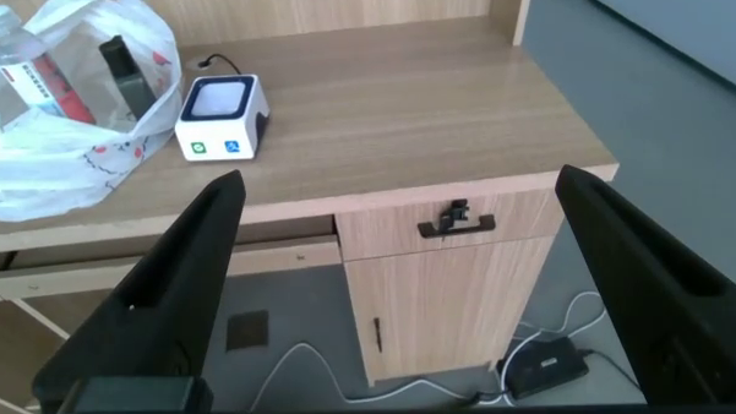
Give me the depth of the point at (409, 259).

That's 62 centimeters.

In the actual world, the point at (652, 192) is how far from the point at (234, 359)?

Best guess: 160 centimeters.

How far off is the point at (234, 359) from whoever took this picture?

The camera is 107 centimeters from the point at (234, 359).

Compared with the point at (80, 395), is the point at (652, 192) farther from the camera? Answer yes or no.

Yes

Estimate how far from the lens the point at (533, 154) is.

The point at (533, 154) sits about 52 centimeters away.

